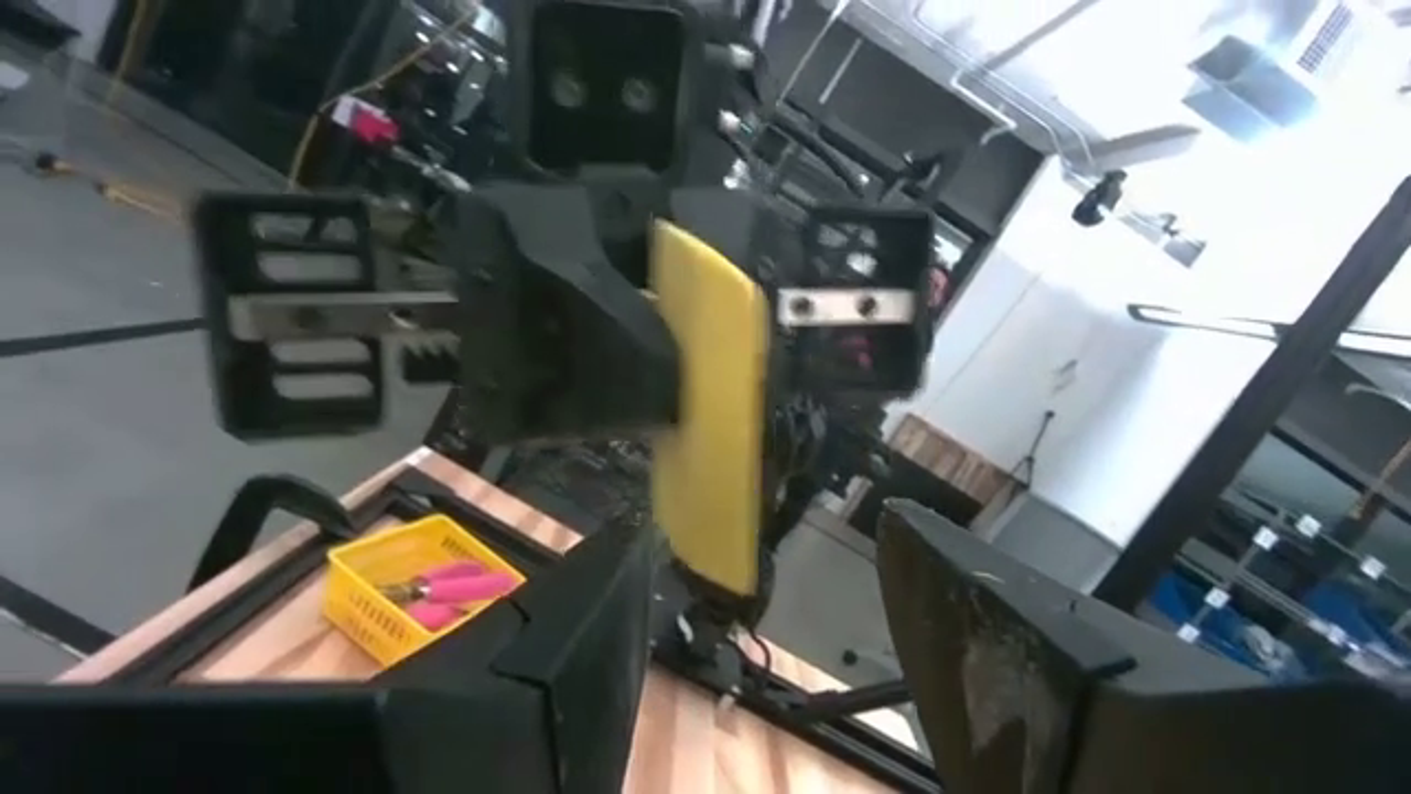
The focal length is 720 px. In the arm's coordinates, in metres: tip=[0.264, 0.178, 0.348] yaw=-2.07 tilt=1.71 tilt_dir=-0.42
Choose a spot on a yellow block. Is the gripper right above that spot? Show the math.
Yellow block: at (713, 305)
Going straight down, the gripper lands at: (764, 548)
Offset right in the image ≈ -0.025 m
Offset up in the image ≈ 0.007 m
Image right, in the arm's axes = (cos(yaw), sin(yaw)) = (cos(-2.07), sin(-2.07)) = (-0.479, -0.878)
Image up, in the arm's axes = (-sin(yaw), cos(yaw)) = (0.878, -0.479)
Move = offset right × image right + offset up × image up = -0.025 × (-0.479, -0.878) + 0.007 × (0.878, -0.479) = (0.018, 0.019) m
New position = tip + move = (0.264, 0.178) + (0.018, 0.019) = (0.282, 0.197) m
Distance to move = √(0.018² + 0.019²) = 0.026 m
Lined up (within 0.02 m)? 0.026 ≥ 0.02, so no
